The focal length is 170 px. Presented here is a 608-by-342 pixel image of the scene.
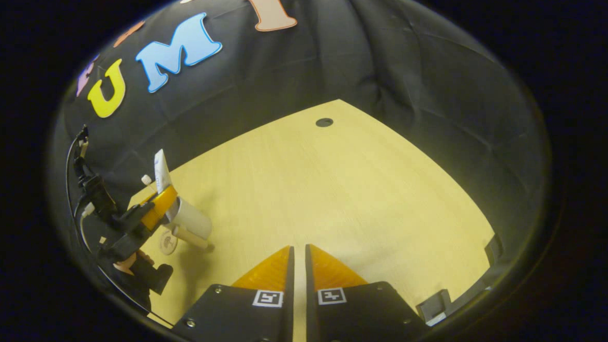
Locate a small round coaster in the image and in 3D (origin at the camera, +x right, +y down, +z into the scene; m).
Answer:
(167, 242), at (-0.354, 0.210, 0.282)

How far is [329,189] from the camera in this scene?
0.311 metres

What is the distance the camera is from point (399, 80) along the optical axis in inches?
18.88

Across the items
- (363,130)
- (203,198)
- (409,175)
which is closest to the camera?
(409,175)

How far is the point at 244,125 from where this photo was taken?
61.5 cm

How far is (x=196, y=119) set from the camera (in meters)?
0.527

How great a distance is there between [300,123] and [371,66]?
49.8cm

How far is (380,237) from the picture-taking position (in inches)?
8.62

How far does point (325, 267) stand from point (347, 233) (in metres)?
0.153

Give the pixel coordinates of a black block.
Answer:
(432, 306)

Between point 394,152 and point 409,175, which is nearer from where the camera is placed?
point 409,175

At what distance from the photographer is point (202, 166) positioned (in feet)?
1.617

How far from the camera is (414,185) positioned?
26.6cm

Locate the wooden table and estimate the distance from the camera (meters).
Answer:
(358, 188), 0.297 meters

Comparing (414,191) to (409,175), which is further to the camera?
(409,175)

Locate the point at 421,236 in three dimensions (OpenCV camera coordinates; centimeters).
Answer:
(18.9, 11.6, 19.7)

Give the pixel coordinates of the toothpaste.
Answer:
[161, 168]

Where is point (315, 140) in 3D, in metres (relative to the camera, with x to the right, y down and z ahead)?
(0.031, -0.090, 0.434)

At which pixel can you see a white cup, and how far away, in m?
(192, 224), 0.254 m

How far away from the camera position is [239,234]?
277 millimetres

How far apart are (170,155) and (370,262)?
834 millimetres

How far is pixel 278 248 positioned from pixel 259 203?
4.59 inches
